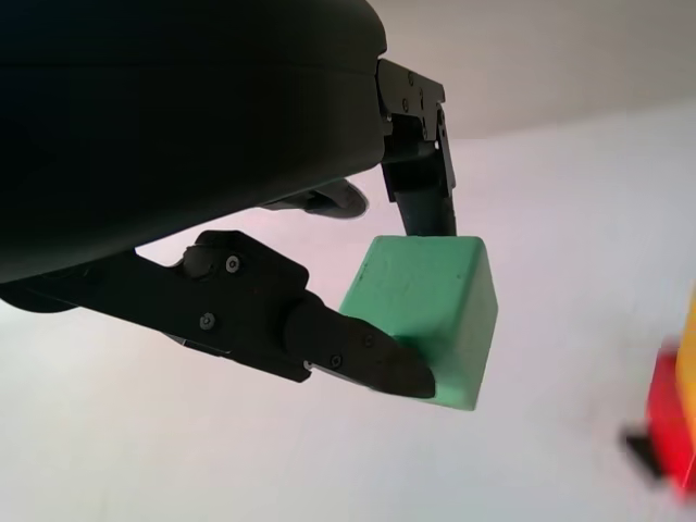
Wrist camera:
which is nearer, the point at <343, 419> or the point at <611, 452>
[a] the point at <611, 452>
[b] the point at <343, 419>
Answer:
a
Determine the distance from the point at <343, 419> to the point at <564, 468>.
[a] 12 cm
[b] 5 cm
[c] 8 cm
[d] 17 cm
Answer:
a
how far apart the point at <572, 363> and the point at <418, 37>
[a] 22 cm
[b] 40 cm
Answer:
b
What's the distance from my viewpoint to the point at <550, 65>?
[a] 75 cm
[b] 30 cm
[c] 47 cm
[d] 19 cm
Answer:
c
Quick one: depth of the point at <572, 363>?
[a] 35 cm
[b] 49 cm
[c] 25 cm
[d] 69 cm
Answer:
c
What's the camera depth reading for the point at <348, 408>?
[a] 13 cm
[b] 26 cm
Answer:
b
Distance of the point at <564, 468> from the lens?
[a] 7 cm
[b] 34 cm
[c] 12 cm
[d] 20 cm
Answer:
d
